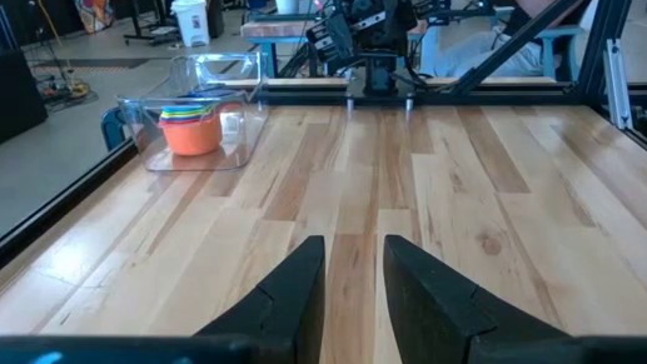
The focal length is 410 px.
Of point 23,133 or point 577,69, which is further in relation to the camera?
point 23,133

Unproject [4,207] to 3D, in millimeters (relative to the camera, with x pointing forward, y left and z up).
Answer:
(2100, 1679, -132)

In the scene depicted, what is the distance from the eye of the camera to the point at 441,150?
1.897ft

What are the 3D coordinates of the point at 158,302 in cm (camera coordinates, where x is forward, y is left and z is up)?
(34.7, 14.2, -10.4)

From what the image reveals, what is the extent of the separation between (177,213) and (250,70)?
1.118 ft

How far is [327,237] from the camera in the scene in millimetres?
416

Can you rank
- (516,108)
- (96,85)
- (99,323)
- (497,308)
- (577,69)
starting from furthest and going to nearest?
(96,85), (577,69), (516,108), (99,323), (497,308)

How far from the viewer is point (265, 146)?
2.030 ft

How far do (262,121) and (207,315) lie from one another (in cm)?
43.7

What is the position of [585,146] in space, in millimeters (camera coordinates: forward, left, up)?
(569, -369, 49)

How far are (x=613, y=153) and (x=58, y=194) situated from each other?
71.9cm

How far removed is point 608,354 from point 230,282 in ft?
1.163

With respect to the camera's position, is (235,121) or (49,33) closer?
(235,121)

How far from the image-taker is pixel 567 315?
1.025 ft

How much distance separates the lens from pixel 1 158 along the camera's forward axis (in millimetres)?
2636

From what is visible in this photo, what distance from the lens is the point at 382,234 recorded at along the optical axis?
0.414 m

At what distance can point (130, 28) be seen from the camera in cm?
476.1

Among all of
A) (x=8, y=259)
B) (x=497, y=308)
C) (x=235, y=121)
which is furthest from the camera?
(x=235, y=121)

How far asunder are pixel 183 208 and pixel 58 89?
3803 mm

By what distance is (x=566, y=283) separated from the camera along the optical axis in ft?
1.121

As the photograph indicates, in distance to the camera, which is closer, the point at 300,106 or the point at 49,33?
the point at 300,106

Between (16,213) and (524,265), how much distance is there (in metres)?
2.431

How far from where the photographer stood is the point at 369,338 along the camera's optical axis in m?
0.304
